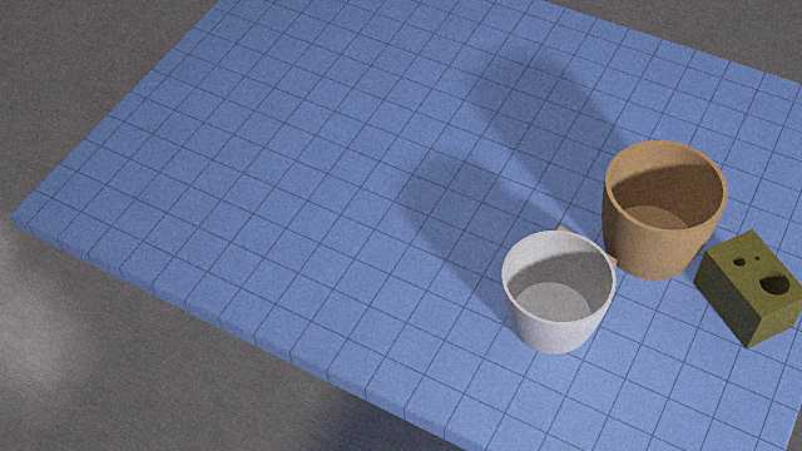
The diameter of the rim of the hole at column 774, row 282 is 3.2 centimetres.
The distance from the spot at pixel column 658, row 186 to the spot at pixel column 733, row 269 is 15.1 centimetres.
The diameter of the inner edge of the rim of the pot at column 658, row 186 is 12.2 centimetres.
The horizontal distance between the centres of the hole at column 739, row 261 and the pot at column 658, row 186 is 10.5 centimetres.
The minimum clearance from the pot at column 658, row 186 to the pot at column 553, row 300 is 3.5 centimetres.
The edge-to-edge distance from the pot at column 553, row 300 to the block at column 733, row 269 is 11.3 centimetres.
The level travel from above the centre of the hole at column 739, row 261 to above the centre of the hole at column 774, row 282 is 4.3 centimetres.
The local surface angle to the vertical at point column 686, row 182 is 6°.
